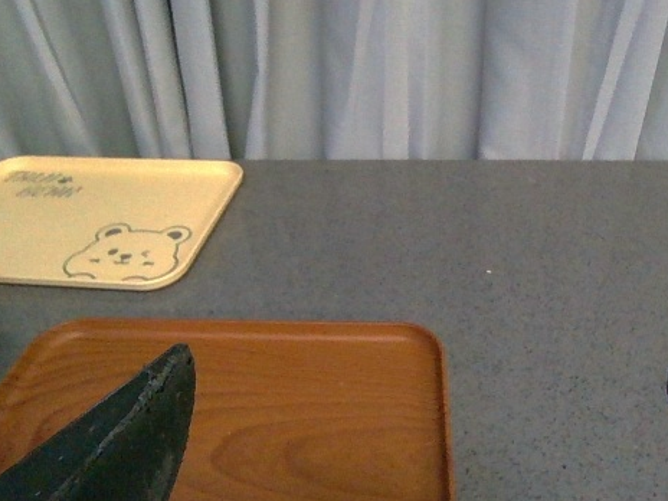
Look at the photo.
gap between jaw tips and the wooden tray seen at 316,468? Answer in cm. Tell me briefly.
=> 27.7 centimetres in a straight line.
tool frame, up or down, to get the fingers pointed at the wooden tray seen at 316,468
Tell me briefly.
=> The gripper should go down.
